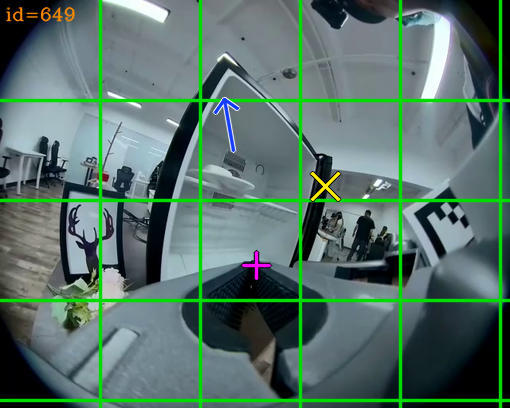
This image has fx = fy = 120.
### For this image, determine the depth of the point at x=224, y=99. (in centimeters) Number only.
20.0

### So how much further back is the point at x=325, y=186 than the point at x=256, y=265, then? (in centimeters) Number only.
28.1

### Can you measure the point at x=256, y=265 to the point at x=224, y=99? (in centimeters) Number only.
29.3

